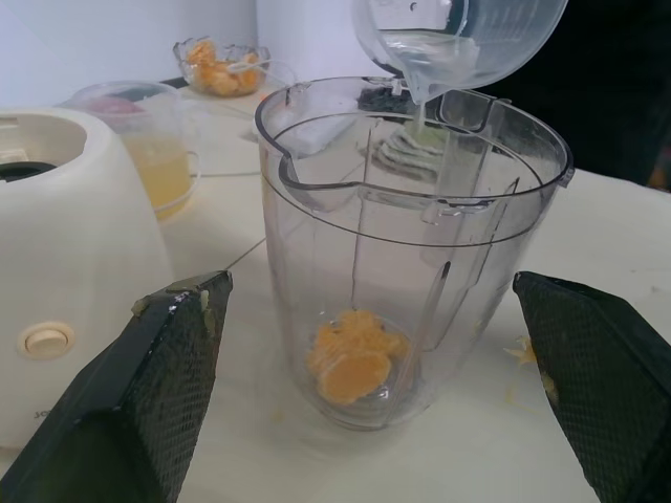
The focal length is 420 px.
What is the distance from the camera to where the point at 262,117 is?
157 mm

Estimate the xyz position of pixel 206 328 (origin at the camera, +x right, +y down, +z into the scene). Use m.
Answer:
(-0.025, 0.015, 0.082)

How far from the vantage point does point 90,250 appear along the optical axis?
19.1 centimetres

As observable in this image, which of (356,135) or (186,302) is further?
(356,135)

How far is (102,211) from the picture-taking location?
0.193 metres

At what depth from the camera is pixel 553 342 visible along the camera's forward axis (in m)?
0.084

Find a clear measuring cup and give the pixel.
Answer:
(462, 43)

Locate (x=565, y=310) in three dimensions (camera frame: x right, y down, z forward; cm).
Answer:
(4.5, 1.1, 7.9)

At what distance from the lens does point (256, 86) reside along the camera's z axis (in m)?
0.680

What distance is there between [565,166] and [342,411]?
174mm

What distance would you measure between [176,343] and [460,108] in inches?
7.13

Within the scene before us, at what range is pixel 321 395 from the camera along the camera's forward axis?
0.788ft

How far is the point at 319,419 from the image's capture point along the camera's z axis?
9.91 inches

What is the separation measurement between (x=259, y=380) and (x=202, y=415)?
19.7cm

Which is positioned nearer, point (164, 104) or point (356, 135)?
point (356, 135)

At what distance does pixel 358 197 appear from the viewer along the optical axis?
12.3 cm

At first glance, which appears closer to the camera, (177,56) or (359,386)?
(359,386)

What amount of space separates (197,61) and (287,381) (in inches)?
23.05
